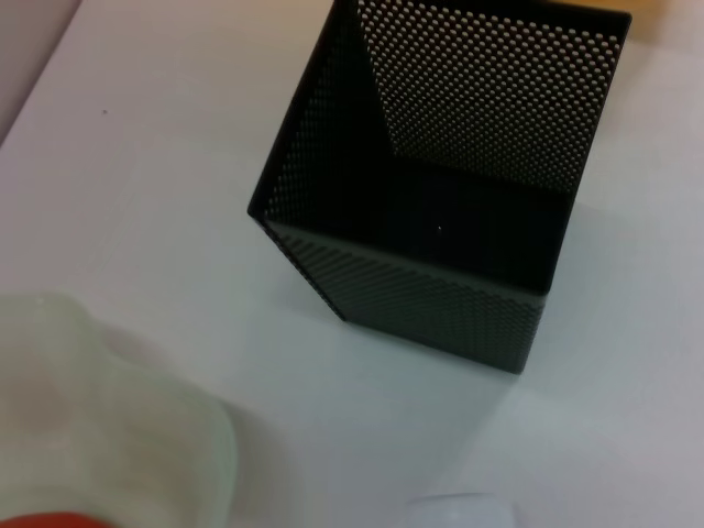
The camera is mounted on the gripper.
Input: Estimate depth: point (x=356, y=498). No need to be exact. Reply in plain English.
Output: Along the camera's viewing axis, point (x=356, y=498) is 24 centimetres out.
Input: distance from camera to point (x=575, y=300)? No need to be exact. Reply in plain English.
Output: Looking through the camera, point (x=575, y=300) is about 25 centimetres away.
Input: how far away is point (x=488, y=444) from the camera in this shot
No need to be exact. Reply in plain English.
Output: Looking through the camera, point (x=488, y=444) is about 24 centimetres away.
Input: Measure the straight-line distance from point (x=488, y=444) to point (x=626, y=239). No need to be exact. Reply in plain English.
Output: A straight line from point (x=488, y=444) to point (x=626, y=239) would be 9 centimetres long.
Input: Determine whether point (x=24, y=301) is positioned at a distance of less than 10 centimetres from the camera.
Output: no
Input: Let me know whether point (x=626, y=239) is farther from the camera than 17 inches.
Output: no
